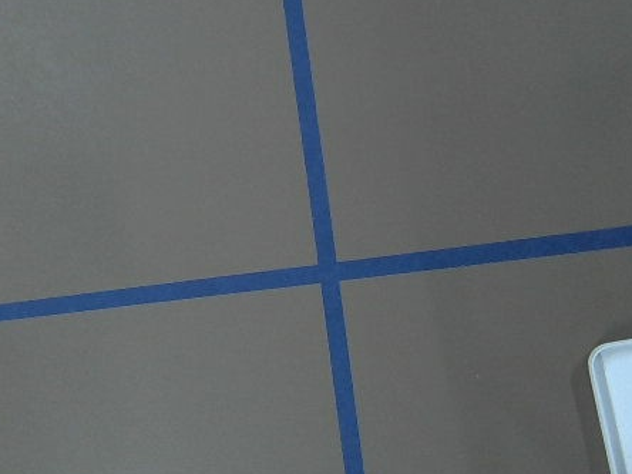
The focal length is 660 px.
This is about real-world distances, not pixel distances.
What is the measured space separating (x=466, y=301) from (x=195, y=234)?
0.148 metres

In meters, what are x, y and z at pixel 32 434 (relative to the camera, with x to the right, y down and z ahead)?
(-0.165, 0.115, 0.375)

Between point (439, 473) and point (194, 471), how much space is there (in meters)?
0.131

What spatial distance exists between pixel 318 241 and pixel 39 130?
177mm

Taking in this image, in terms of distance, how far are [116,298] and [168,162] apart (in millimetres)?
82

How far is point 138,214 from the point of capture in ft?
1.210

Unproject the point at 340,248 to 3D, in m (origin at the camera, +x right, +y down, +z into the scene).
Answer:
(0.013, 0.006, 0.351)

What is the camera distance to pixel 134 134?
370 mm

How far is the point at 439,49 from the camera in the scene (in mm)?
347

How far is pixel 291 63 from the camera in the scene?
35.8cm

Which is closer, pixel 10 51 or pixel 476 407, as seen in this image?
pixel 476 407

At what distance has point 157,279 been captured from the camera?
36.6cm

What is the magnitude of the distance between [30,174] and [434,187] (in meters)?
0.231

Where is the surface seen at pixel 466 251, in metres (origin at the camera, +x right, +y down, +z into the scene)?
(0.076, 0.007, 0.342)

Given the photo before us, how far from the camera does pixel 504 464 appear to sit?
0.336 metres

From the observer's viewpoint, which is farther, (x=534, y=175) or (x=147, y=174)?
(x=147, y=174)

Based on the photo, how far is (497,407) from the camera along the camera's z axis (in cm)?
33.7

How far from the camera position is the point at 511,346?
33.7 cm

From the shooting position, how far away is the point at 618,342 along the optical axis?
325mm

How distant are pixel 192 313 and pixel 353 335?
0.089 metres
